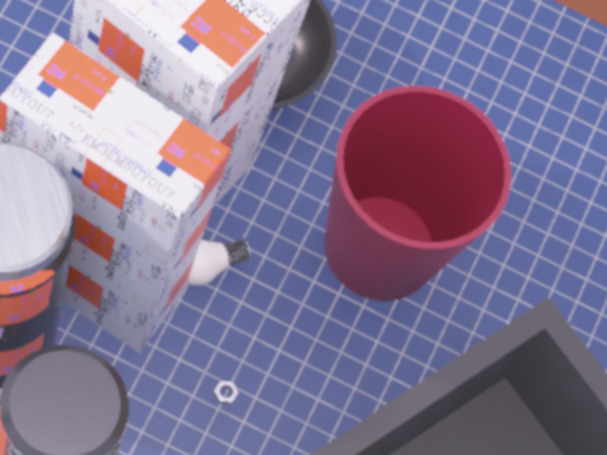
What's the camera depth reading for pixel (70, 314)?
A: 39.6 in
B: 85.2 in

A

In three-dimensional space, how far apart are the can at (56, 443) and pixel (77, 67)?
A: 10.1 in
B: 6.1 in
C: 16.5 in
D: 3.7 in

B

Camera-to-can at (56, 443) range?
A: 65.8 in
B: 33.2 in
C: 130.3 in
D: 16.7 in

B

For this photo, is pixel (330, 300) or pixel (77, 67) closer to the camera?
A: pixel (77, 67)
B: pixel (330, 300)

A

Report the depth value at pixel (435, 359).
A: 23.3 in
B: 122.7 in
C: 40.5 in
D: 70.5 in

C

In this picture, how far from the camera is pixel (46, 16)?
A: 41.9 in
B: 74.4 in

A

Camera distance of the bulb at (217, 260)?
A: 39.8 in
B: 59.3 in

A

